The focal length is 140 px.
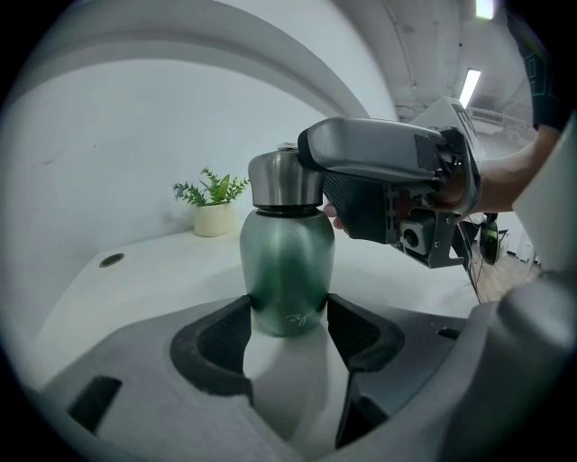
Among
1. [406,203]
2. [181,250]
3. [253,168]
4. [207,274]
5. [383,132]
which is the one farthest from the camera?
[181,250]

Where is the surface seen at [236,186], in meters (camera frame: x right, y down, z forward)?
(-0.154, -0.134, 0.383)

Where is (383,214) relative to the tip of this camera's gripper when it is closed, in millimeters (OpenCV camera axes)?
(93, -71, 17)

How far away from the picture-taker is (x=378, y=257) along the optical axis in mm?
234

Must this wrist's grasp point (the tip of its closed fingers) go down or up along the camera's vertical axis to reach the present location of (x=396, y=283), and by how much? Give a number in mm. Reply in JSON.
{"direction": "down", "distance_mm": 24}

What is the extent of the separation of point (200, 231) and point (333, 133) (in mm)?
369

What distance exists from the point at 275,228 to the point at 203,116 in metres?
0.499

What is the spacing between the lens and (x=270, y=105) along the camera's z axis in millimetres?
440

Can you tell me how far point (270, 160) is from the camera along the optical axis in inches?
2.51

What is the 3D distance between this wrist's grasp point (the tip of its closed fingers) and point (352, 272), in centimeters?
12.9

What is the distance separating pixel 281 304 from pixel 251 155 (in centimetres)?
51.5

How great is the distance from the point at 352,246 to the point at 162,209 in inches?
20.20

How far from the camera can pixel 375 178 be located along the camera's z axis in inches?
2.65

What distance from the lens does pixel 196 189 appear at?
31.5cm

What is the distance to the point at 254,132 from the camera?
1.434 feet

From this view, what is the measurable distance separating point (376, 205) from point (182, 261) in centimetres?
31.1

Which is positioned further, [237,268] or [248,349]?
[237,268]

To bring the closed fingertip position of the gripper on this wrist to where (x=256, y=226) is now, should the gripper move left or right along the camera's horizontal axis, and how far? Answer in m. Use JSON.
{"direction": "left", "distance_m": 0.026}

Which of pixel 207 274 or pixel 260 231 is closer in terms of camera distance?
pixel 260 231

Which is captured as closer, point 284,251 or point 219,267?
point 284,251

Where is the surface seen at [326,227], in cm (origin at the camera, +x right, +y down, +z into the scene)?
(2.3, -0.2, 8.0)

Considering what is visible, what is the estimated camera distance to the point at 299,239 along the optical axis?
0.070 metres

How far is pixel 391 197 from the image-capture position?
0.399ft

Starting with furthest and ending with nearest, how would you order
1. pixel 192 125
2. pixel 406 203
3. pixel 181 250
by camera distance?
pixel 192 125 → pixel 181 250 → pixel 406 203

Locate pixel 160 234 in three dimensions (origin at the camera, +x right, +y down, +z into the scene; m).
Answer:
(-0.378, 0.009, 0.318)

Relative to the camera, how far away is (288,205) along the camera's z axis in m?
0.071

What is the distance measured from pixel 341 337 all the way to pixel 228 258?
216 millimetres
